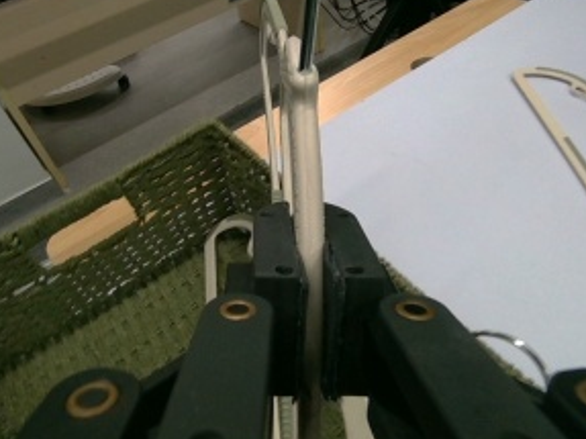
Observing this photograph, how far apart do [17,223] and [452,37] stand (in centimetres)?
137.5

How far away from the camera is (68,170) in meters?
1.504

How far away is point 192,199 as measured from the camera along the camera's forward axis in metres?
0.385

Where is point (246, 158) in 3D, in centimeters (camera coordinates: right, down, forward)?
(-3.6, -4.6, 33.1)

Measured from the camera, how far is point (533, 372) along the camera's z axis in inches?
12.54

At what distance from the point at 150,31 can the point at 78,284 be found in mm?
1247

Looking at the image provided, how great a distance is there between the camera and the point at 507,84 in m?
0.549

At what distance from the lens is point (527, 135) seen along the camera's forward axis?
48.4cm

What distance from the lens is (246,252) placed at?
403mm

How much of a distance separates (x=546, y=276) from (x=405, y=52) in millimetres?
415

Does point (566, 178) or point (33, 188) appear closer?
point (566, 178)

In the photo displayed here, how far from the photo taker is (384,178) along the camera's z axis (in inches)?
18.20

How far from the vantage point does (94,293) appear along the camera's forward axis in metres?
0.368

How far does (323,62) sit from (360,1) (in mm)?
396

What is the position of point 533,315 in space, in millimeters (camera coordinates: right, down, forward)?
(179, 72, 347)

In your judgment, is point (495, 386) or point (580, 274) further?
point (580, 274)

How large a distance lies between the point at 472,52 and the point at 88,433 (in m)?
0.662

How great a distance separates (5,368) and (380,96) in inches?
19.28

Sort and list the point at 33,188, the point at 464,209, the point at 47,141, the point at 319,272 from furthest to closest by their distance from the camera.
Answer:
the point at 47,141 > the point at 33,188 > the point at 464,209 > the point at 319,272

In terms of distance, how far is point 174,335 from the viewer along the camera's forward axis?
35.5 cm

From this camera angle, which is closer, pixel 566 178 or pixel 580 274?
pixel 580 274

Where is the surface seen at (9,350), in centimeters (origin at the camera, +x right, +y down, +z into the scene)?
(-23.0, 10.6, 34.1)

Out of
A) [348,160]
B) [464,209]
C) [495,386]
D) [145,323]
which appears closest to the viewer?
[495,386]
